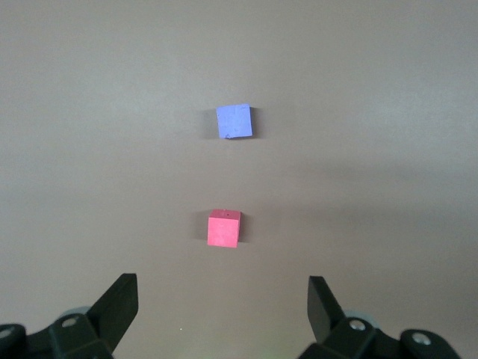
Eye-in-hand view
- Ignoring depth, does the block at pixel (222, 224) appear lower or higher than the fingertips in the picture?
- Higher
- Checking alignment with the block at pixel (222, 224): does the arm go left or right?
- Left
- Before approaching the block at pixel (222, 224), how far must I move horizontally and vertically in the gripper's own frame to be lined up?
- 2.7 cm left, 5.5 cm down
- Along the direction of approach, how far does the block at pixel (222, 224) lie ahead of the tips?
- Approximately 40.7 cm
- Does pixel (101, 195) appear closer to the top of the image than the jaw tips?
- Yes
